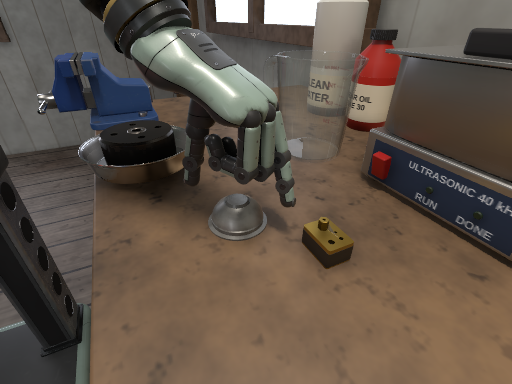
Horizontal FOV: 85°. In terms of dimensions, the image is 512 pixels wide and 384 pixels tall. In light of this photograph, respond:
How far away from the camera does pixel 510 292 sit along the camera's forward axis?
22.7 centimetres

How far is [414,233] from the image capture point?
0.289 m

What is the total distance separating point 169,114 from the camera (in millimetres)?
639

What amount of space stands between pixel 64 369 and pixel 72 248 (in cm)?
91.7

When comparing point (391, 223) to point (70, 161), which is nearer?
point (391, 223)

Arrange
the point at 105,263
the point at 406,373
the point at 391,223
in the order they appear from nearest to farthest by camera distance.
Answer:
the point at 406,373 → the point at 105,263 → the point at 391,223

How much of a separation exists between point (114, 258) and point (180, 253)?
0.060 m

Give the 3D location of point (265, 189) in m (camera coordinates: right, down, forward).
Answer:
(0.012, -0.003, 0.362)

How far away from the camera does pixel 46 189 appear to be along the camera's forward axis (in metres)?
2.030

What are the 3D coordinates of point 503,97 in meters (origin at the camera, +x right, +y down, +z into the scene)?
(0.202, -0.077, 0.227)

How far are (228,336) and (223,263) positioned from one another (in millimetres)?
69

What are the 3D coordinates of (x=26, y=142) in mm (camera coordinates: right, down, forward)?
(-2098, -453, 2545)

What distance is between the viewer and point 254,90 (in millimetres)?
207

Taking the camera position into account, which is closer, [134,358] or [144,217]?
[134,358]

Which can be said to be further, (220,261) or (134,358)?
(220,261)

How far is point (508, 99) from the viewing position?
225mm

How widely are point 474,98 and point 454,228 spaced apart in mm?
133

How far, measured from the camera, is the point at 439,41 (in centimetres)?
52.1

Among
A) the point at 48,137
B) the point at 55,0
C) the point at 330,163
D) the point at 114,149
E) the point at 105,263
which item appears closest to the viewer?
the point at 105,263

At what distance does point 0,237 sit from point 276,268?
66.1 cm

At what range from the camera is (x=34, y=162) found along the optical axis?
240.4cm

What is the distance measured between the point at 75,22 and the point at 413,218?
295.8cm

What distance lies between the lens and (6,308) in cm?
120.2
